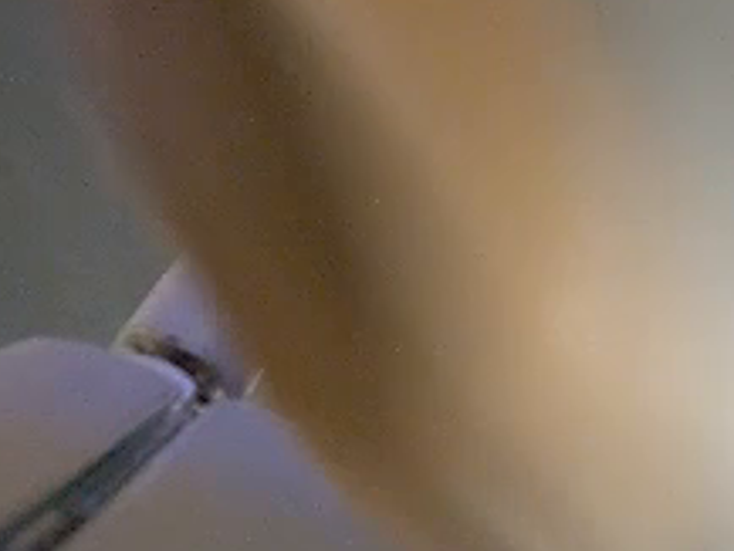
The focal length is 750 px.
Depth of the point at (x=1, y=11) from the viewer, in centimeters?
51.6 cm.
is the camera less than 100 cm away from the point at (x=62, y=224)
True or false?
True.
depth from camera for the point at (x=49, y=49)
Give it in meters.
0.515 m.
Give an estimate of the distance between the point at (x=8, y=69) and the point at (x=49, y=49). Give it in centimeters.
3.2 cm.
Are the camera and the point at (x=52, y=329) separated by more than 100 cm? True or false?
False.
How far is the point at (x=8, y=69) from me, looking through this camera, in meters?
0.527 m.
